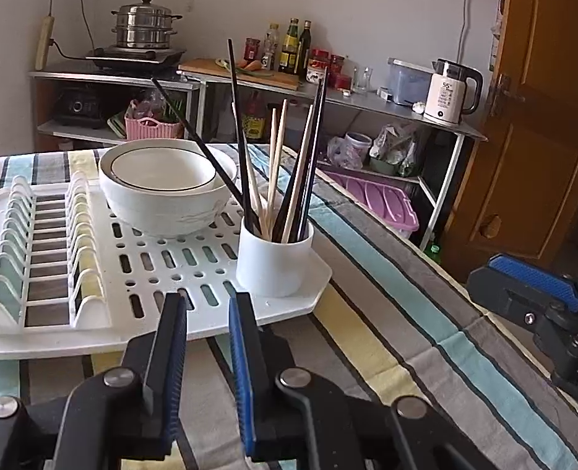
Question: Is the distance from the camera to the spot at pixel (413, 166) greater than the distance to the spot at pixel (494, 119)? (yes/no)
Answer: yes

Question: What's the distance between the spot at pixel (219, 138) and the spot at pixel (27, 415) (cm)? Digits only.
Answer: 170

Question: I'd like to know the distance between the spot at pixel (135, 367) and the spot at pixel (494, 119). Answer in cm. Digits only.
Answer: 165

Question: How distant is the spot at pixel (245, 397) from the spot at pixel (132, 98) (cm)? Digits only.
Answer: 163

